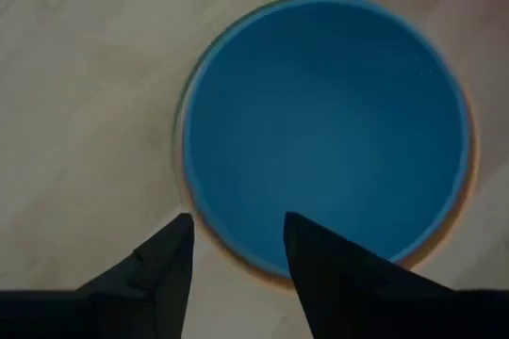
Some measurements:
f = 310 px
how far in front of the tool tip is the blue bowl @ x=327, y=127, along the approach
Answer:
5 inches along the approach axis.
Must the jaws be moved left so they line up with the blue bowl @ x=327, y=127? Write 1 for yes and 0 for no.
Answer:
0
